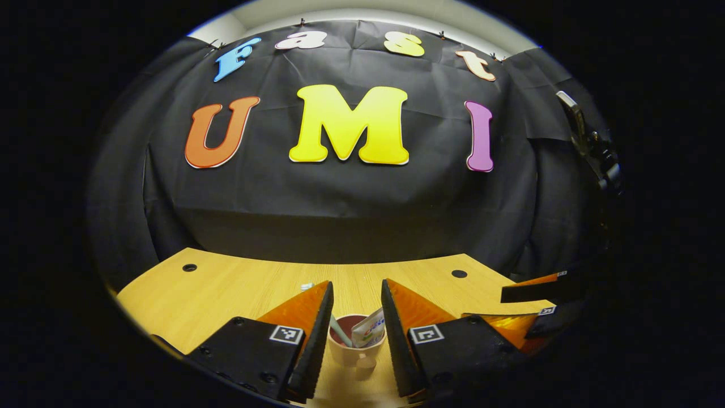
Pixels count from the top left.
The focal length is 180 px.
[request] Give me the range from the camera to the wooden desktop at column 226, row 289. Use a full sentence.
[reply] The wooden desktop at column 226, row 289 lies at roughly 0.323 m from the camera.
[request] Which sits in front relative to the camera, point column 437, row 240 or point column 378, row 191? Use a full sentence.
[reply] In this photo, of point column 437, row 240 and point column 378, row 191, the one closer to the camera is point column 378, row 191.
[request] Let me know the depth of point column 495, row 302. Use a full sentence.
[reply] The distance between the lens and point column 495, row 302 is 0.318 m.
[request] What's the depth to point column 298, row 253? Use a full sentence.
[reply] Point column 298, row 253 has a depth from the camera of 0.526 m.
